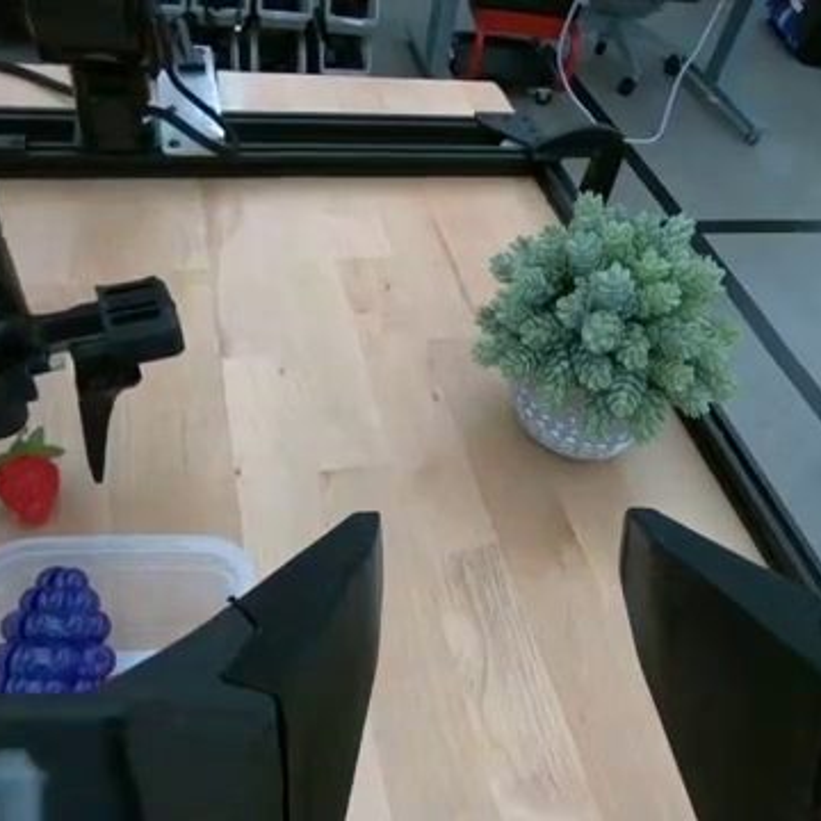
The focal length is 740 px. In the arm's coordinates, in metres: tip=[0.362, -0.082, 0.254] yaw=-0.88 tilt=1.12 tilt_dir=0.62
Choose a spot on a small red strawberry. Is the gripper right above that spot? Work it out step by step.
Small red strawberry: at (23, 470)
Spot straight below the gripper: below the picture
Offset right in the picture ≈ -0.185 m
Offset up in the picture ≈ 0.171 m
Picture right, in the arm's axes = (cos(yaw), sin(yaw)) = (cos(-0.88), sin(-0.88)) = (0.637, -0.771)
Picture up, in the arm's axes = (-sin(yaw), cos(yaw)) = (0.771, 0.637)
Move = offset right · picture right + offset up · picture up = -0.185 · (0.637, -0.771) + 0.171 · (0.771, 0.637) = (0.014, 0.252) m
New position = tip + move = (0.362, -0.082) + (0.014, 0.252) = (0.376, 0.170) m
Distance to move = √(0.014² + 0.252²) = 0.252 m
Lined up (within 0.02 m)? 0.252 ≥ 0.02, so no
